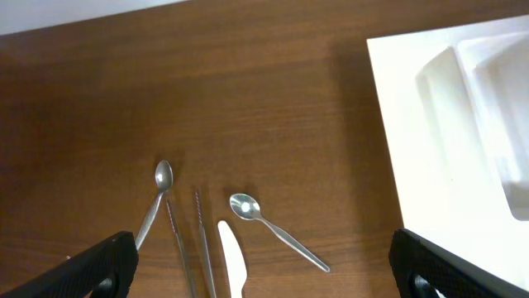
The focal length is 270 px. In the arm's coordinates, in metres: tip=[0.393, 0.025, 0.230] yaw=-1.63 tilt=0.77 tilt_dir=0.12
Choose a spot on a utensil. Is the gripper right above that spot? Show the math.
Utensil: pixel (243, 203)
Going straight down, the gripper lands at: (298, 236)
Gap right in the picture ≈ -0.066 m
Gap up in the picture ≈ 0.039 m
Picture right, in the arm's axes = (cos(yaw), sin(yaw)) = (cos(-1.63), sin(-1.63)) = (-0.059, -0.998)
Picture up, in the arm's axes = (-sin(yaw), cos(yaw)) = (0.998, -0.059)
Move = gap right * picture right + gap up * picture up = -0.066 * (-0.059, -0.998) + 0.039 * (0.998, -0.059) = (0.043, 0.064) m
Goal = tip + move = (0.393, 0.025) + (0.043, 0.064) = (0.436, 0.089) m
Length of the move = sqrt(0.043^2 + 0.064^2) = 0.077 m
Lined up (within 0.02 m)? 0.077 >= 0.02, so no
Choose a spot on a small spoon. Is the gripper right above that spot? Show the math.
Small spoon: pixel (164, 172)
Going straight down, the gripper lands at: (298, 236)
Gap right in the picture ≈ -0.174 m
Gap up in the picture ≈ 0.079 m
Picture right, in the arm's axes = (cos(yaw), sin(yaw)) = (cos(-1.63), sin(-1.63)) = (-0.059, -0.998)
Picture up, in the arm's axes = (-sin(yaw), cos(yaw)) = (0.998, -0.059)
Move = gap right * picture right + gap up * picture up = -0.174 * (-0.059, -0.998) + 0.079 * (0.998, -0.059) = (0.089, 0.169) m
Goal = tip + move = (0.393, 0.025) + (0.089, 0.169) = (0.482, 0.194) m
Length of the move = sqrt(0.089^2 + 0.169^2) = 0.191 m
Lined up (within 0.02 m)? 0.191 >= 0.02, so no
